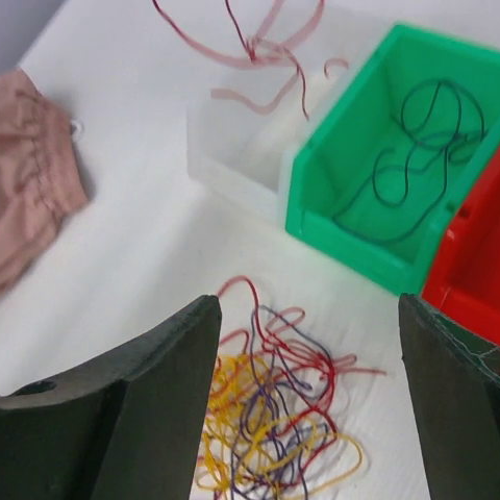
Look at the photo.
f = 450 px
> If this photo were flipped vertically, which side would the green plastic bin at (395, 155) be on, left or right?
Right
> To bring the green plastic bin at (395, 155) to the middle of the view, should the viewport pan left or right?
Right
